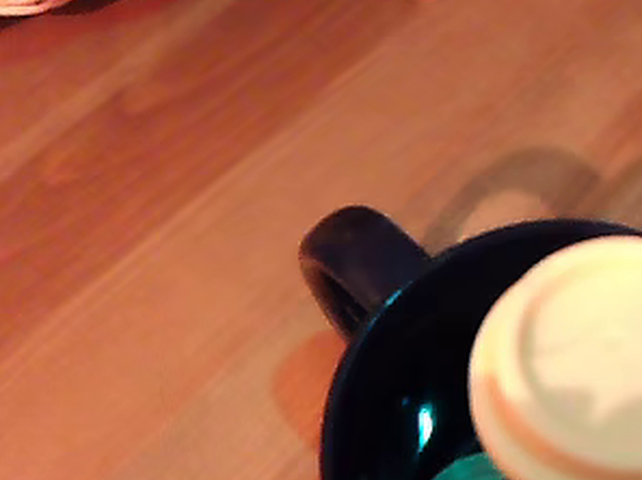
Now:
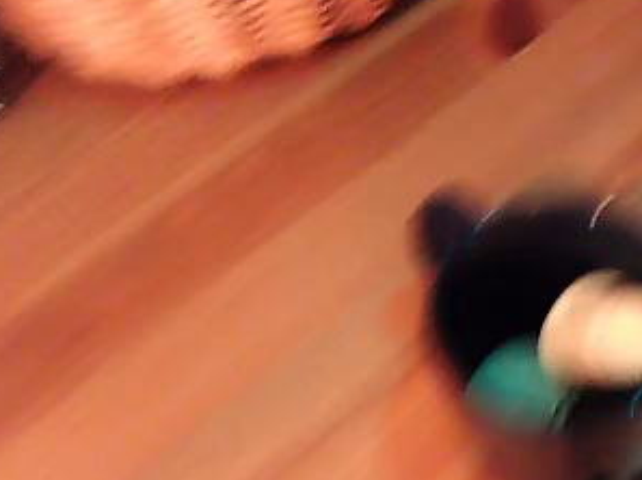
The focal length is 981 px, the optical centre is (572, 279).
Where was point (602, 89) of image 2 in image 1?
[586, 24]
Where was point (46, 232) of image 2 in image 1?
out of view
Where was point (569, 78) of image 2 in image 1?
[538, 10]
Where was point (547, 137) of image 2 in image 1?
[513, 97]
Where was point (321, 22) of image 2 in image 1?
out of view
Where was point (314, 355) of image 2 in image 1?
[173, 457]
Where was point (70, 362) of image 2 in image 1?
out of view
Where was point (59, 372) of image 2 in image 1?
out of view
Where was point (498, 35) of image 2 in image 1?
out of view
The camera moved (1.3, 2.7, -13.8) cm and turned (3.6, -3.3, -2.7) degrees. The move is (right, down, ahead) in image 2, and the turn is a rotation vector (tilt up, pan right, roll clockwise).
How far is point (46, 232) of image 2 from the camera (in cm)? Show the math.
In image 1: out of view, so can't triangulate
Depth: about 42.3 cm
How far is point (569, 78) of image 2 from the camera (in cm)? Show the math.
In image 1: (538, 10)
Lens distortion: small
Without the rotation = (538, 10) rotated by (-3.6, 3.3, 2.7) degrees = (606, 75)
Disparity in x = 606 - 569 = 37 px
Pixels from centre = 606 - 572 = 34 px
Depth = (focal length * move right - pixels from centre * move ahead) / disparity = (981 * 1.3 - 34 * (-13.8)) / 37 = (1275.3 - (-469.2)) / 37 = 1744.5 / 37 = 47.1 cm
